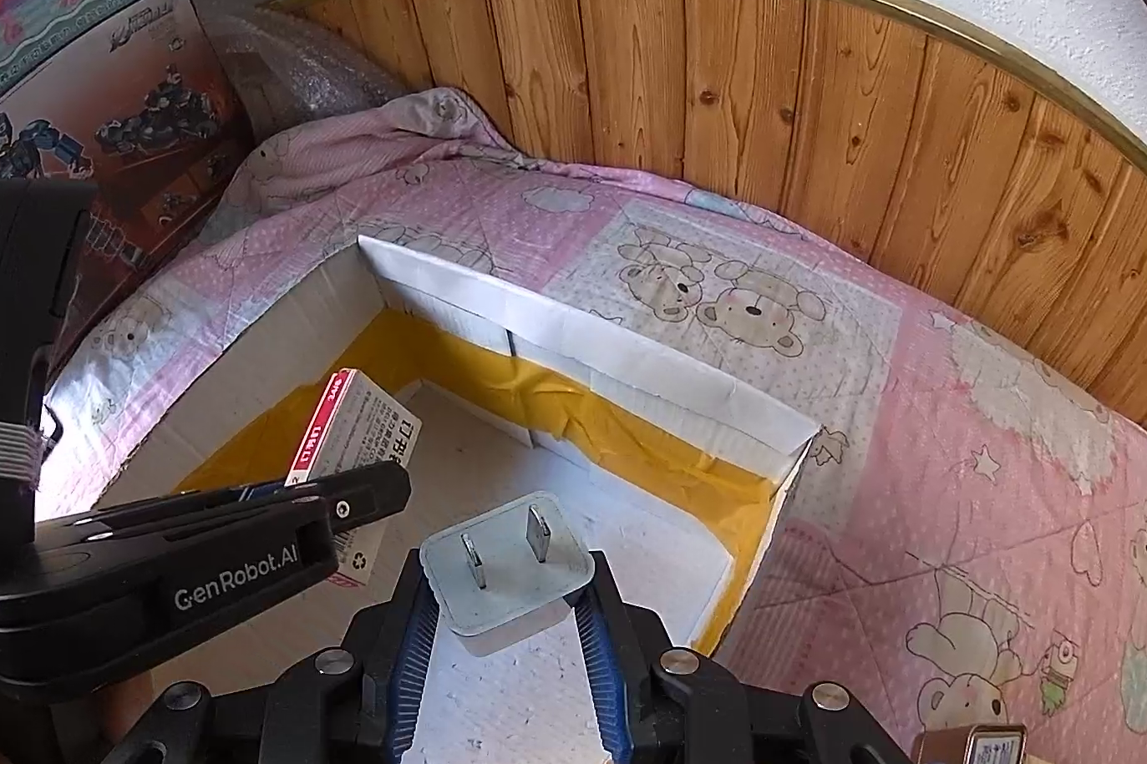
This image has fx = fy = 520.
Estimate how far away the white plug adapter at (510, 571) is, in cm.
10.6
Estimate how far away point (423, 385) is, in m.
0.329
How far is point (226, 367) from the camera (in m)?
0.209
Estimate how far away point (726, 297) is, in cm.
33.8
